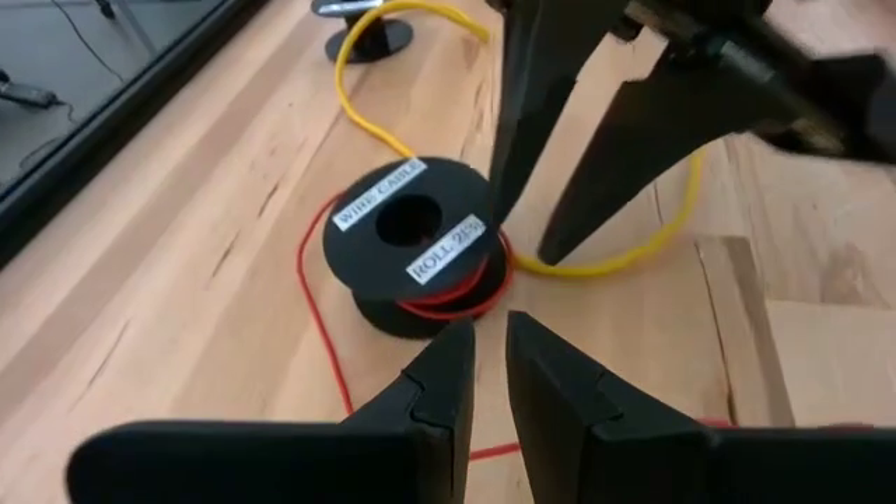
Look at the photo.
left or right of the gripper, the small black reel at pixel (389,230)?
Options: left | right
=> left
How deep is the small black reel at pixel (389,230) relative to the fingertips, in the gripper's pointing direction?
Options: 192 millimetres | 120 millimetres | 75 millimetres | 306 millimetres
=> 75 millimetres
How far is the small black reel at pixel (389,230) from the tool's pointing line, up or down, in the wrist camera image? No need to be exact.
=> Up: 4 millimetres.
